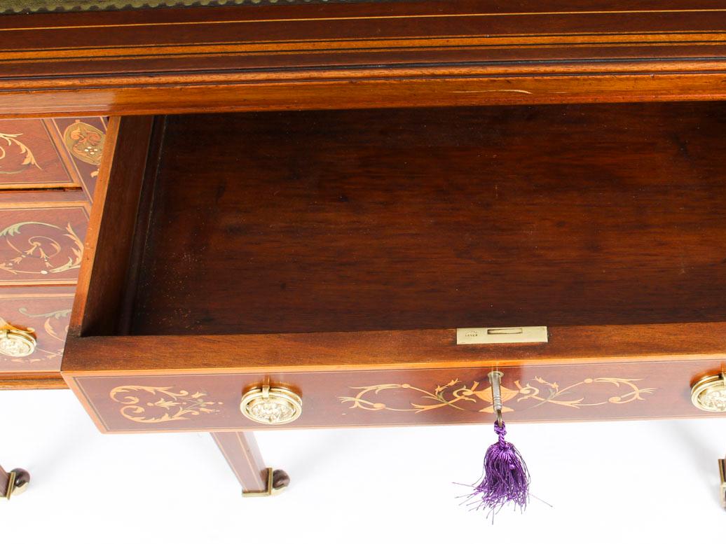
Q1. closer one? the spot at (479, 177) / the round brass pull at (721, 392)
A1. The round brass pull at (721, 392) is the nearer one.

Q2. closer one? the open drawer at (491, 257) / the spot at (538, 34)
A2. The spot at (538, 34) is the nearer one.

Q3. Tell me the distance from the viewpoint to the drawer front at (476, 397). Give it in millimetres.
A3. It's about 1091 mm away.

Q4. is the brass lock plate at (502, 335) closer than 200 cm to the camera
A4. yes

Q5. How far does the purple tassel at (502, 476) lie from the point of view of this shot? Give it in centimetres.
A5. Depth: 112.1 cm.

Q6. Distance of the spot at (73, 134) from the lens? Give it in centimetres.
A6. 116.2 cm or so.

